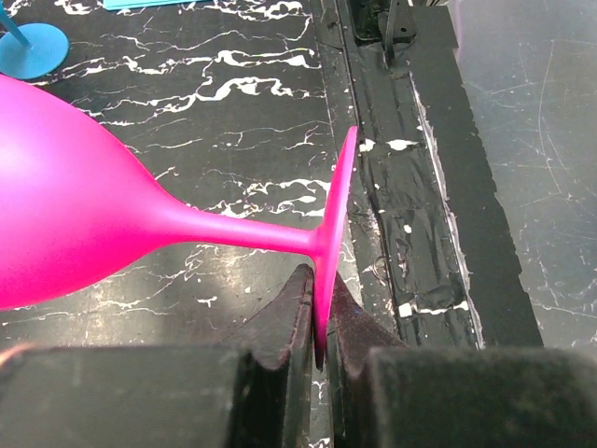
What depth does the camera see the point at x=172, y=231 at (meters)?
Approx. 0.130 meters

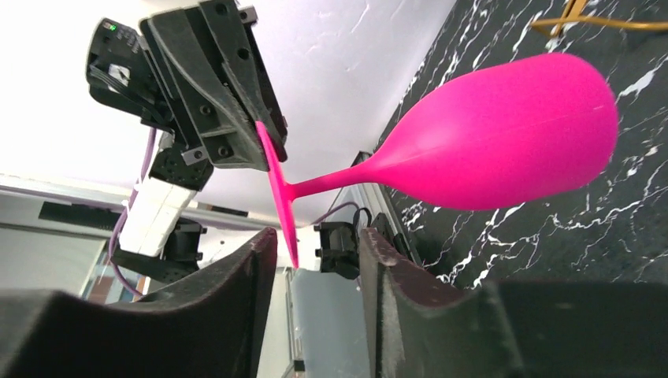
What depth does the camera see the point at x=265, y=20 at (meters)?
Approx. 0.610 meters

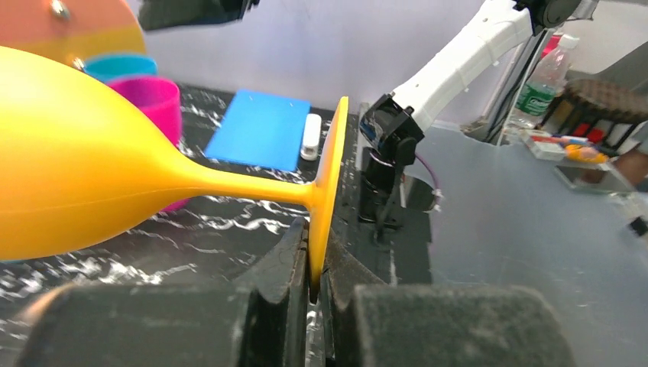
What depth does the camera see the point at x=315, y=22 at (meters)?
Approx. 0.686 meters

